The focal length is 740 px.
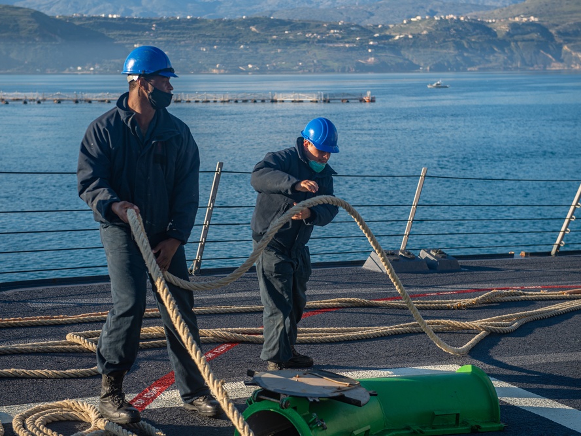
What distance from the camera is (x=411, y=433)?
4.20m

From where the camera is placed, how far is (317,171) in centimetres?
528

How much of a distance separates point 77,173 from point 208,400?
1568 millimetres

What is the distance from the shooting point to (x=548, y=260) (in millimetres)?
10905

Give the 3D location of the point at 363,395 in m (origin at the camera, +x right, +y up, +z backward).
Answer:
(0.37, -0.91, -3.80)

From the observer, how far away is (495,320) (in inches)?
272

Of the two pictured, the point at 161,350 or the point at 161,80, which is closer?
the point at 161,80

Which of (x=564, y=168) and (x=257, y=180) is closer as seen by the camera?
(x=257, y=180)

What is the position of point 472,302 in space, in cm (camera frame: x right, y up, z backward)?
(187, -87, -763)

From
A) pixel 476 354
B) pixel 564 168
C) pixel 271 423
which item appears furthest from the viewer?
pixel 564 168

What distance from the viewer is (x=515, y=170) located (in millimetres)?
48991

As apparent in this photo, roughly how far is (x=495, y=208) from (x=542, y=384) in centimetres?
3024

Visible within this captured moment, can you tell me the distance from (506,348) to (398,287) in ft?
4.83

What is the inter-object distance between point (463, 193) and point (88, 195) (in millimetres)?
34688

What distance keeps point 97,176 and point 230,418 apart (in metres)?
1.57

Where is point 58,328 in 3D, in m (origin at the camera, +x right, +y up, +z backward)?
(-1.99, -0.95, -6.29)

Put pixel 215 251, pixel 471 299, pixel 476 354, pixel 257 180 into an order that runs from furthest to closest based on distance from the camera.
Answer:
pixel 215 251
pixel 471 299
pixel 476 354
pixel 257 180

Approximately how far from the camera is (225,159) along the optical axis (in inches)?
2030

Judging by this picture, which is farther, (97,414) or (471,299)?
(471,299)

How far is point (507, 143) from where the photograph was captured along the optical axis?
6747 cm

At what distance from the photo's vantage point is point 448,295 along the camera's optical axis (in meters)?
8.18

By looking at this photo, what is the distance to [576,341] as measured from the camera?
6425 mm

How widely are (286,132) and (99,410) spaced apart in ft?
224
